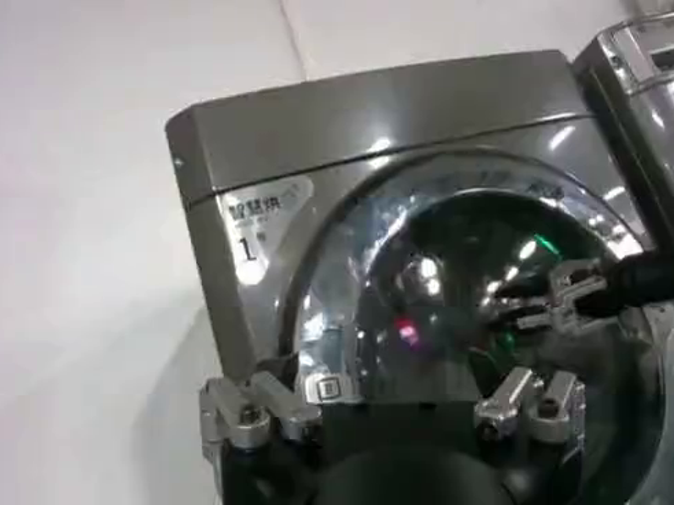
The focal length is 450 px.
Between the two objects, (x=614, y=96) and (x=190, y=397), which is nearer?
(x=614, y=96)

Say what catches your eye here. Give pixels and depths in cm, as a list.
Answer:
- door (380, 233): 56.3 cm

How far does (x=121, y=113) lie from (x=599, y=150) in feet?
4.120

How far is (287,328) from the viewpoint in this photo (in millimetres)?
536

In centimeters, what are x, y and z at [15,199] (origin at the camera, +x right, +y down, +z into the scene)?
(-83.6, -13.7, 123.8)

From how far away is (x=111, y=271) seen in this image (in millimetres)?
1200

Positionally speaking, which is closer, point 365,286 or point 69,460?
point 365,286

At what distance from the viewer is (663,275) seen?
37.4 cm

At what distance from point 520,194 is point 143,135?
1.118 metres

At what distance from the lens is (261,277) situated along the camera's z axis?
22.22 inches

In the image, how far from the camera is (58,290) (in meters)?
1.171

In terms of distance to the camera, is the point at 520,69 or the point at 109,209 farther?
the point at 109,209

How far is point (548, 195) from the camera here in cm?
62.2

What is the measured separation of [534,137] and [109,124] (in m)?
1.177

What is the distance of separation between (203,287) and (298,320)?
0.465 feet

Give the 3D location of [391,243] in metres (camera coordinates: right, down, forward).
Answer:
(0.070, -0.011, 0.569)

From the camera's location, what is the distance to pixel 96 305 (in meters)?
1.169

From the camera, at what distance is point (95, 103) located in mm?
1358
